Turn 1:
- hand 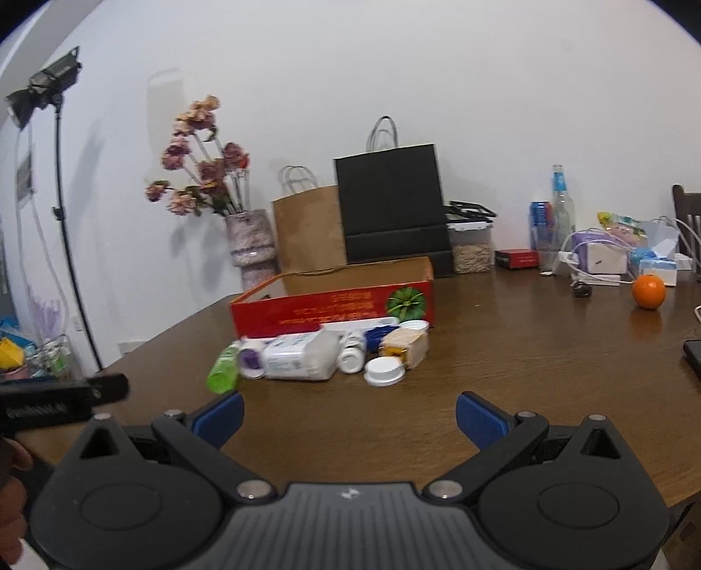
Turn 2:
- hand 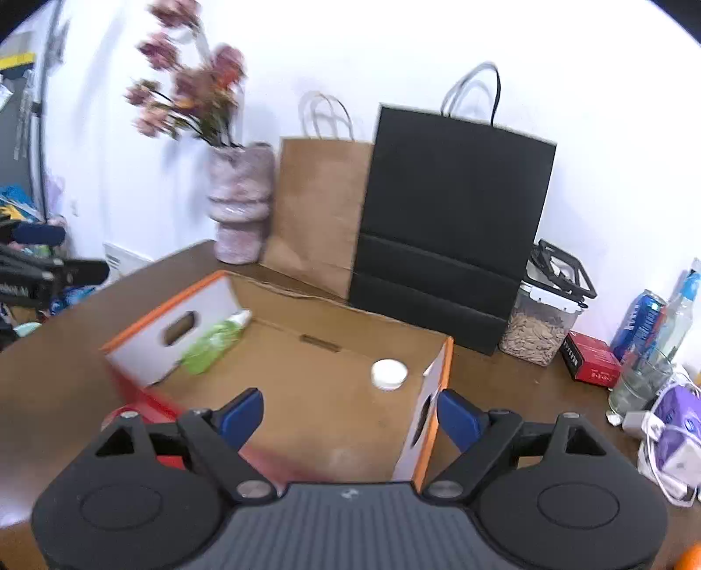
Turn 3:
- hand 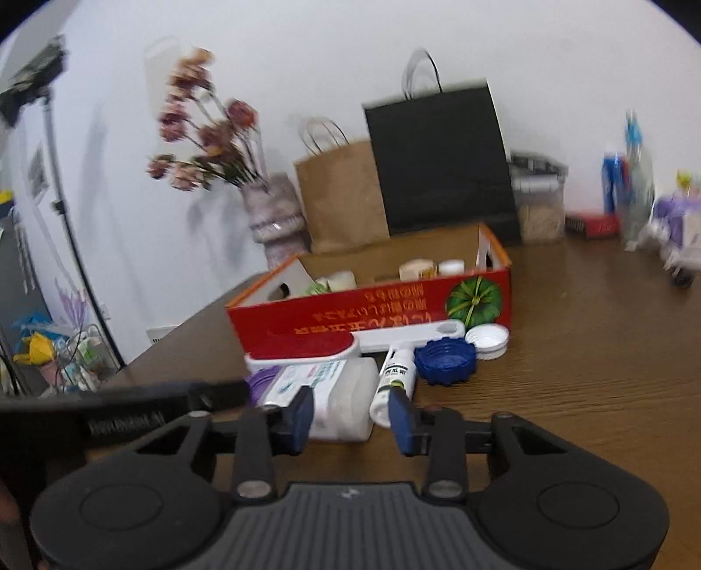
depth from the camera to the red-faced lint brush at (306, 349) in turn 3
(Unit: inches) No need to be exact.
13 inches, roughly.
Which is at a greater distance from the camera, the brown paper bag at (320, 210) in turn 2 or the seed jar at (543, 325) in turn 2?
It would be the brown paper bag.
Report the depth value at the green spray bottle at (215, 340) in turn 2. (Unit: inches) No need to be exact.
The green spray bottle at (215, 340) in turn 2 sits about 15 inches away.
